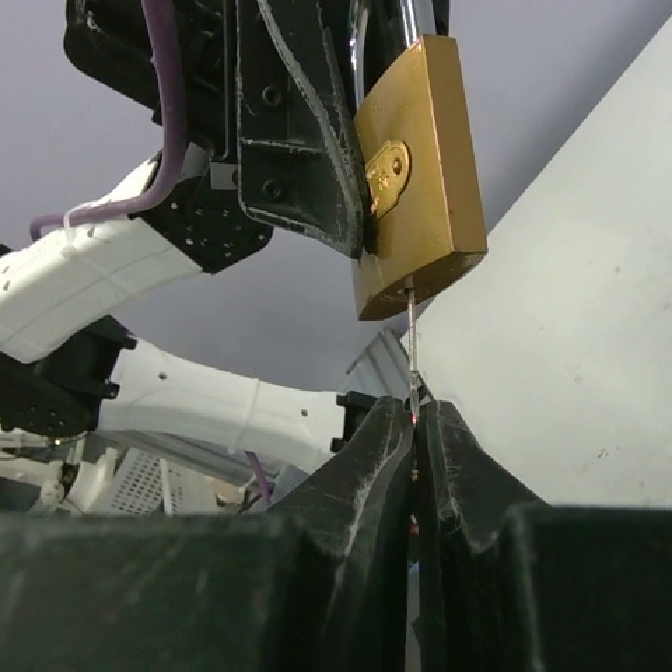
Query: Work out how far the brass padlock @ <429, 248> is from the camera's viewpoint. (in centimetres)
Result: roughly 13.2 centimetres
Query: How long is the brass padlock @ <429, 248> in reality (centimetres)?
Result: roughly 5.7 centimetres
